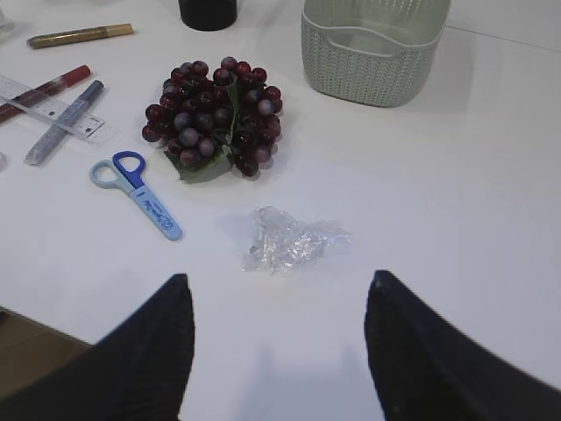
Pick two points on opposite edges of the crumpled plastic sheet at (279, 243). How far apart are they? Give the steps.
Actual size ≈ 7.1 cm
Endpoints: (252, 237), (329, 255)
Size in the image = √((329 − 252)² + (255 − 237)²) = 79 px
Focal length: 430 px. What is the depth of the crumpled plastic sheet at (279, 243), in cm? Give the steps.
Depth = focal length × actual size / size in the image = 430 × 7.1 / 79 = 38.6 cm
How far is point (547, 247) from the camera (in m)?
0.397
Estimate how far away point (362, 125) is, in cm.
49.0
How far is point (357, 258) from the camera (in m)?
0.383
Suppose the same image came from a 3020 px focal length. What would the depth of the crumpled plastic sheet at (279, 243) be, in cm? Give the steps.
Depth = focal length × actual size / size in the image = 3020 × 7.1 / 79 = 271.4 cm
